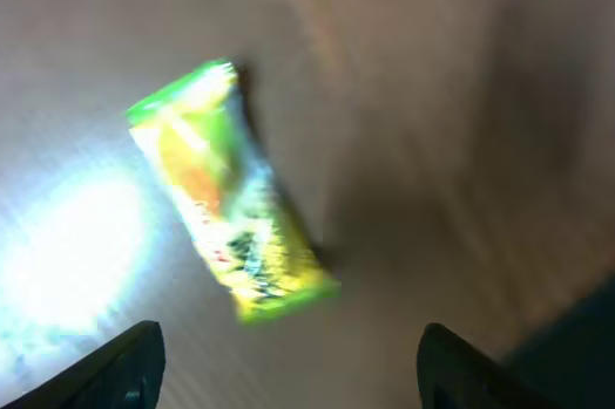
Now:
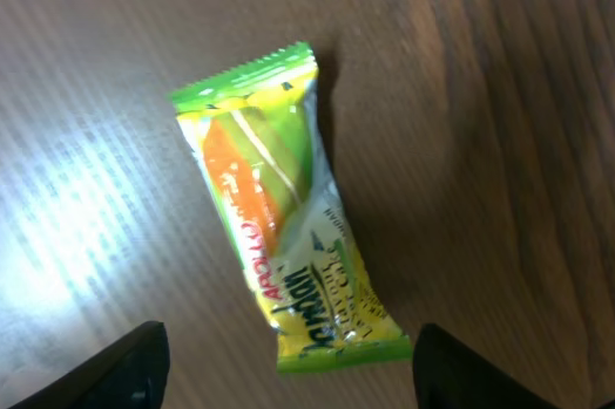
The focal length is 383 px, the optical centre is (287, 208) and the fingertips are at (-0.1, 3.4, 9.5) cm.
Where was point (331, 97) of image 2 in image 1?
[254, 98]
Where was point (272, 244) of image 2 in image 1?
[216, 216]
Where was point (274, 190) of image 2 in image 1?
[211, 174]
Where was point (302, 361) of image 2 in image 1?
[258, 314]
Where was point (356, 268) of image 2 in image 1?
[290, 231]
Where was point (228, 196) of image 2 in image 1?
[178, 184]
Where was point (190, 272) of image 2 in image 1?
[159, 253]
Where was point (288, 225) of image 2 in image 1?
[226, 200]
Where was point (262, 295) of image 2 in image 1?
[213, 261]
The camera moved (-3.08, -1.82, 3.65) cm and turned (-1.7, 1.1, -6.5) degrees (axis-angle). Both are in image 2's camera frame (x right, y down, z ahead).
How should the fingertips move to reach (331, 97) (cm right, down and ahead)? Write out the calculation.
Same point in image 1: (254, 98)
Lens distortion: small
Corrected for the turn = (254, 98) rotated by (1.7, -1.1, 6.5) degrees = (260, 82)
Shift in x = 260 - 331 = -71 px
Pixels from centre = 260 - 287 = -27 px
Depth = (focal length * move right - pixels from centre * move ahead) / shift = (383 * (-3.08) - (-27) * 3.65) / (-71) = (-1179.64 - (-98.55)) / (-71) = -1081.09 / (-71) = 15.2 cm
Right of the camera = (x - centre x) * depth / focal length = (331 - 287) * 15.2 / 383 = 1.7 cm
Down from the camera = (y - centre y) * depth / focal length = (97 - 208) * 15.2 / 383 = -4.4 cm
Offset = (right, down, depth) - fingertips = (1.7, -4.4, 15.2) - (-0.1, 3.4, 9.5) = (1.8, -7.8, 5.7) cm
If I closed now, would that point be between the fingertips? no
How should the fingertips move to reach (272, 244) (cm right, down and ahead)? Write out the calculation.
Same point in image 1: (216, 216)
Lens distortion: small
Corrected for the turn = (216, 216) rotated by (1.7, -1.1, 6.5) degrees = (209, 196)
Shift in x = 209 - 272 = -63 px
Pixels from centre = 209 - 287 = -78 px
Depth = (focal length * move right - pixels from centre * move ahead) / shift = (383 * (-3.08) - (-78) * 3.65) / (-63) = (-1179.64 - (-284.7)) / (-63) = -894.94 / (-63) = 14.2 cm
Right of the camera = (x - centre x) * depth / focal length = (272 - 287) * 14.2 / 383 = -0.6 cm
Down from the camera = (y - centre y) * depth / focal length = (244 - 208) * 14.2 / 383 = 1.3 cm
Offset = (right, down, depth) - fingertips = (-0.6, 1.3, 14.2) - (-0.1, 3.4, 9.5) = (-0.5, -2.1, 4.7) cm
If I closed now, would that point be between the fingertips? no
